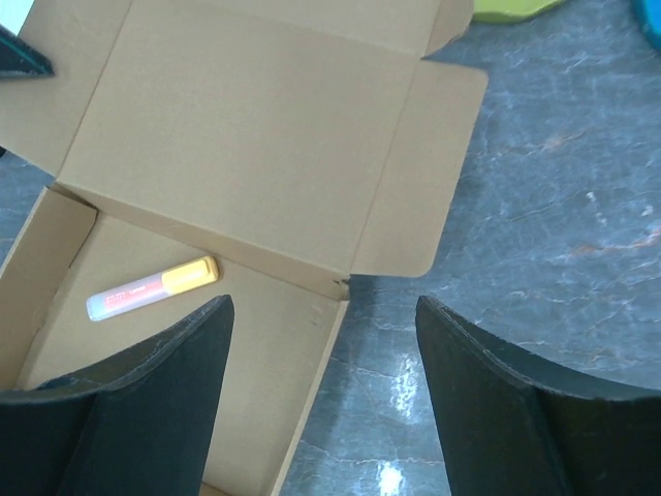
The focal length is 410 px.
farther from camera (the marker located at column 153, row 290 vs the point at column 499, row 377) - The marker located at column 153, row 290
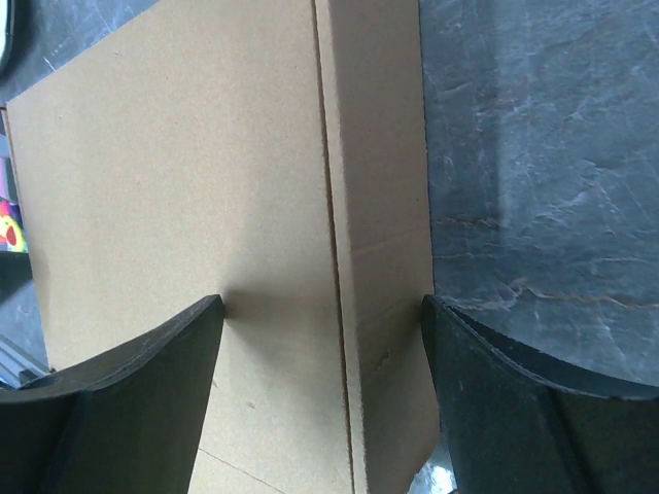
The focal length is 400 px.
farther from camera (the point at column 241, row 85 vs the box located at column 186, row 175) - The box located at column 186, row 175
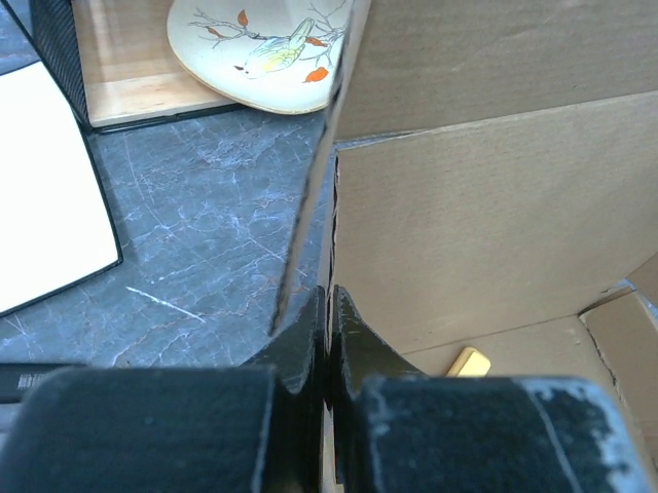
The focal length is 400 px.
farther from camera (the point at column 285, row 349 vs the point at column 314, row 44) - The point at column 314, row 44
